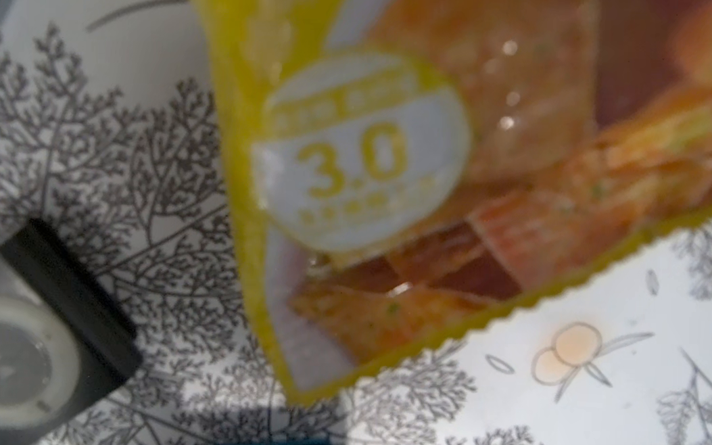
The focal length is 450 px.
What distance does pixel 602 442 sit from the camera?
117mm

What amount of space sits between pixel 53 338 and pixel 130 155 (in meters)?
0.028

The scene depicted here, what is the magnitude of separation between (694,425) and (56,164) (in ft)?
0.474

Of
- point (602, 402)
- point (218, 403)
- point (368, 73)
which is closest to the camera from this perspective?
point (368, 73)

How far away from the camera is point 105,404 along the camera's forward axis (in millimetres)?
79

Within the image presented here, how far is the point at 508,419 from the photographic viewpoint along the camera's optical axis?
0.107 m

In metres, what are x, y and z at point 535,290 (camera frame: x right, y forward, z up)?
(0.020, 0.060, -0.008)

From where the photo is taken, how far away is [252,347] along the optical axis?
0.083m

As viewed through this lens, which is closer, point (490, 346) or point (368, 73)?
point (368, 73)

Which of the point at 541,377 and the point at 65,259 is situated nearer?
the point at 65,259

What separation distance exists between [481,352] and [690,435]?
0.201ft

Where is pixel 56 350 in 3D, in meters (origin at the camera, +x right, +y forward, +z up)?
(-0.045, 0.060, -0.018)

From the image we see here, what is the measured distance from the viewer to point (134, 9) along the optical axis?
0.058 m

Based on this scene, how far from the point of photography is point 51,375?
61mm

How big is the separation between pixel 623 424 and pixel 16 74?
13.6 centimetres

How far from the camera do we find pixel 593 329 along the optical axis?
10.3cm

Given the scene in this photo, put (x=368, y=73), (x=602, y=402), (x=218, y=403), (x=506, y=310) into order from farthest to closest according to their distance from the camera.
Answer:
(x=602, y=402) → (x=218, y=403) → (x=506, y=310) → (x=368, y=73)

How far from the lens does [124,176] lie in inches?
2.59

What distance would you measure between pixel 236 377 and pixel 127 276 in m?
0.028

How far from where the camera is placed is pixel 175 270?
7.4 centimetres

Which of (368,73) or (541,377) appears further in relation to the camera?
(541,377)

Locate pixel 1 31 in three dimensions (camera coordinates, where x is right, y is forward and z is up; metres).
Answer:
(-0.049, 0.054, 0.025)

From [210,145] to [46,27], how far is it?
1.07 inches
